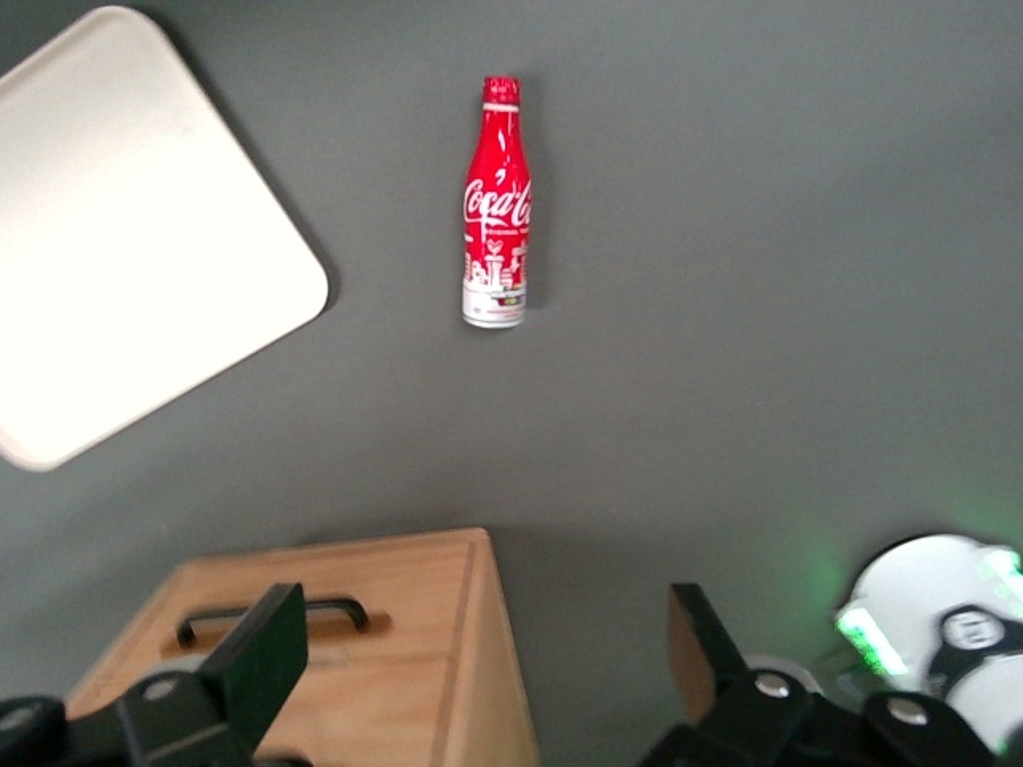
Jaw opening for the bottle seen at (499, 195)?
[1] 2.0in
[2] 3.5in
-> [1] 2.0in
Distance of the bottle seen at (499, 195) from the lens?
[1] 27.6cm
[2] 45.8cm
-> [2] 45.8cm
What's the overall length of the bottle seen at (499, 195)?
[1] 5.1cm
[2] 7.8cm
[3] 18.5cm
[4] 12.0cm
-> [3] 18.5cm
